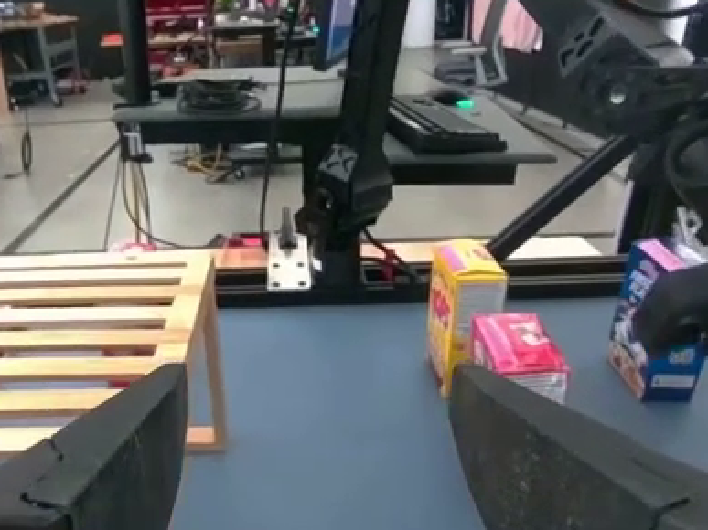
Input: Looking at the image, does the yellow box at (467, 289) sit to the right of the end effector? Answer yes or no.
Output: Yes.
Input: Find the depth of the yellow box. [centimetres]
Output: Roughly 47.6 centimeters.
